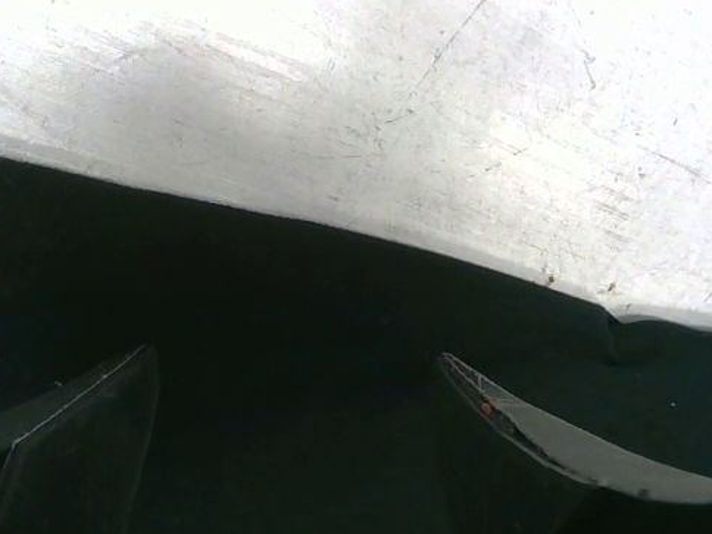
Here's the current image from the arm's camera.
Question: checking depth order, the spot at pixel [118, 274] or the spot at pixel [156, 521] nearer the camera?
Answer: the spot at pixel [118, 274]

Question: From the spot at pixel [156, 521], how far is the spot at pixel [670, 168], in mm? No need to be exact.
Answer: ~191 mm

Question: Which has the lower depth value, the spot at pixel [139, 422] or the spot at pixel [317, 349]?
Answer: the spot at pixel [139, 422]

Question: What distance separates the spot at pixel [140, 434] from the camera, in mm? No need to be exact.
Answer: ~130 mm

Question: quick check: the spot at pixel [496, 471] or the spot at pixel [670, 168] closer to cam?
Answer: the spot at pixel [496, 471]

Question: Based on this photo, what's the distance between the spot at pixel [140, 434] and the spot at pixel [317, 349], in mm? No need to be exact.
Answer: ~55 mm

